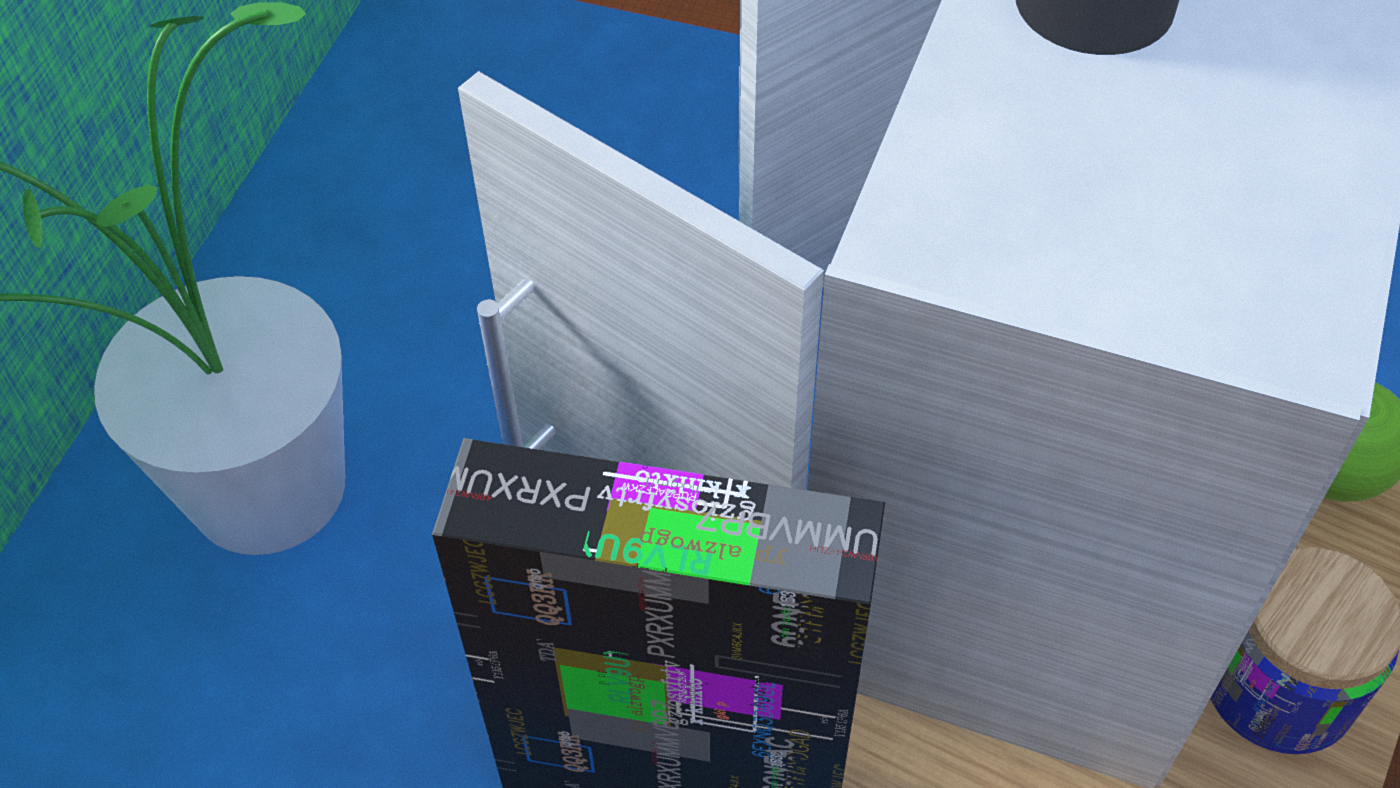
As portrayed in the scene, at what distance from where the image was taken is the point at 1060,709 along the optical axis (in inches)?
35.34

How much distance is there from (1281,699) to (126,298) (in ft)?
2.546

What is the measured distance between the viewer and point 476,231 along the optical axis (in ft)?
3.903

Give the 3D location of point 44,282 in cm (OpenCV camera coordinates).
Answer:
(-40.7, -6.9, 100.9)

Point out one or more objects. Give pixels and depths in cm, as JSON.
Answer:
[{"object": "box", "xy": [656, 620], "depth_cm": 73.2}]

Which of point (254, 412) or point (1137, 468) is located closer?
point (1137, 468)

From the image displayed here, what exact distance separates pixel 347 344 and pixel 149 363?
7.43 inches

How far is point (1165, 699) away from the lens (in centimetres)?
84.9

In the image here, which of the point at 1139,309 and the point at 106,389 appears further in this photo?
the point at 106,389

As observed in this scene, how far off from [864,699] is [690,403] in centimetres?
26.1

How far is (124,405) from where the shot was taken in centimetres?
94.2

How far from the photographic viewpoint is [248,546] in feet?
3.342

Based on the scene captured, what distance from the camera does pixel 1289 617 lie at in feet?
2.915

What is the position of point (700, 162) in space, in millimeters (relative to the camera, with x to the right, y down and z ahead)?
(0, -175, 1228)

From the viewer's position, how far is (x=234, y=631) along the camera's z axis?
100.0 centimetres

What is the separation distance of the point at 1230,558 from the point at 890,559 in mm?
176

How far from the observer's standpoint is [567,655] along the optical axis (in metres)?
0.778

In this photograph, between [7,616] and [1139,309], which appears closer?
[1139,309]
